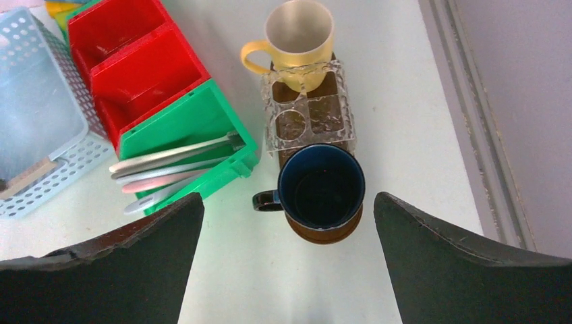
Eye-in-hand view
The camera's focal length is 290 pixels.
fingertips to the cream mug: 28.6 centimetres.
